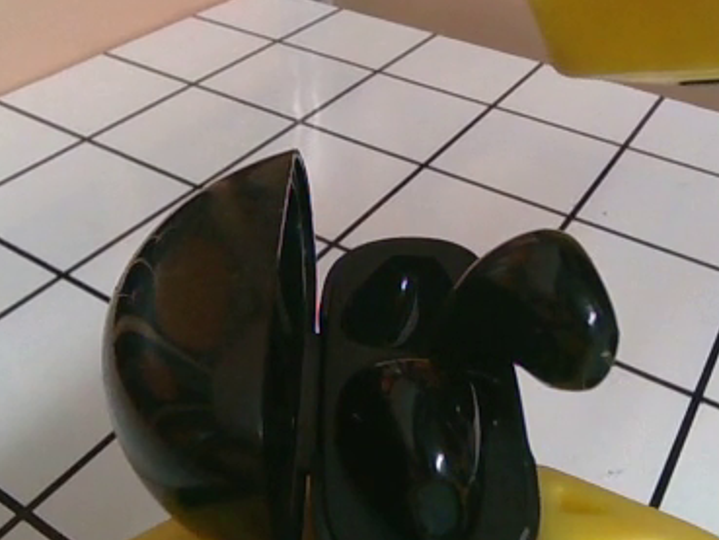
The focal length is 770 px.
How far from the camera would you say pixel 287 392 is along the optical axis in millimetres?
68

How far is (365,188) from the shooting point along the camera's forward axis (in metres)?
0.470

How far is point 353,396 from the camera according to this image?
0.070 meters

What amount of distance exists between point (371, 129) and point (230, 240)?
1.529 feet

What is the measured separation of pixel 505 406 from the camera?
0.075m

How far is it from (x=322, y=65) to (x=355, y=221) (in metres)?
0.210

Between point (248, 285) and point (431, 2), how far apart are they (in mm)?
703

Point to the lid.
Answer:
(217, 353)

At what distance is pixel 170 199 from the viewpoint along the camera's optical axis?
0.459 metres

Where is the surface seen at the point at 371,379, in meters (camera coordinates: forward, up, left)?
(0.069, -0.010, -0.001)

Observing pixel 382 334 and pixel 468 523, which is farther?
pixel 382 334

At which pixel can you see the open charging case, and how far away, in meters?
[367, 441], 0.067 meters

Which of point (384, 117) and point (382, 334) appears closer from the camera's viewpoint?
point (382, 334)

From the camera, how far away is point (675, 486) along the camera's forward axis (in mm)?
305

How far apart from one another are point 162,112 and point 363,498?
1.684 ft

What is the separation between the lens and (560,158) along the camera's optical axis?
0.499 m

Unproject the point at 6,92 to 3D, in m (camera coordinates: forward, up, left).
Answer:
(0.566, 0.129, 0.256)

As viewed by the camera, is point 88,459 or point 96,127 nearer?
point 88,459

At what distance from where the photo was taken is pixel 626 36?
91 mm
